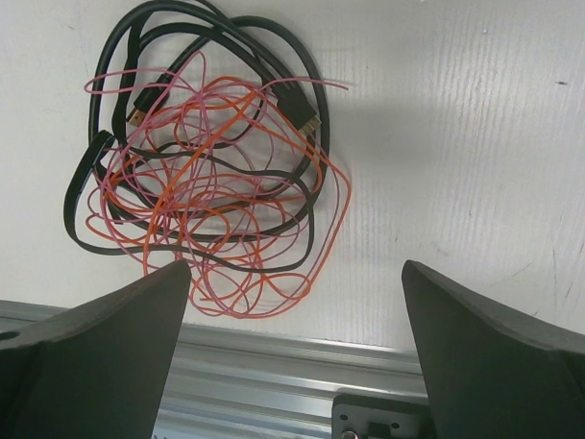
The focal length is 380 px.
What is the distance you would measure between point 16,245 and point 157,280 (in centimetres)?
28.9

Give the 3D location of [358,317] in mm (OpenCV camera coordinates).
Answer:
(48, 71, 271)

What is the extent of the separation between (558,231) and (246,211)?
190 mm

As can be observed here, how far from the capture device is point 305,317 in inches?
11.10

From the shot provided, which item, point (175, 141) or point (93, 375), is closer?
point (93, 375)

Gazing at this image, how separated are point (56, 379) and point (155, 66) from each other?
0.722 ft

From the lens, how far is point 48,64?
26.0 centimetres

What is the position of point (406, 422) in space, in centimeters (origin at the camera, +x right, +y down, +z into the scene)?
(9.0, 15.9, 28.8)

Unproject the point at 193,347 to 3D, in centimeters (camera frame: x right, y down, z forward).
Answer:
(-8.6, 11.2, 32.5)

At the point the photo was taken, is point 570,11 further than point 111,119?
No

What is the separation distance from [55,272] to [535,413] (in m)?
0.36

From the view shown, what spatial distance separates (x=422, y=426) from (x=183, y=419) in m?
0.22

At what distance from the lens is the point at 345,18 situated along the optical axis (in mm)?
207

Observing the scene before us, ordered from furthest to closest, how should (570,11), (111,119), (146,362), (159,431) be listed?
(159,431) → (111,119) → (570,11) → (146,362)

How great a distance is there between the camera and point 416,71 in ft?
0.68

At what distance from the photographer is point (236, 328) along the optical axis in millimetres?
304

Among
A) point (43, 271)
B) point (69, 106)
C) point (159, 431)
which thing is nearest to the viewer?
point (69, 106)

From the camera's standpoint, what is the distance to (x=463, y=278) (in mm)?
242

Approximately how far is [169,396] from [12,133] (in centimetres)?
26.0

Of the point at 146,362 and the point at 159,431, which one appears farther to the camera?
the point at 159,431

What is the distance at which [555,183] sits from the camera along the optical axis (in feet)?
0.69

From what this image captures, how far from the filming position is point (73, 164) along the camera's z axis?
0.28 meters

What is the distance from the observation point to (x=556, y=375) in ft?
0.20
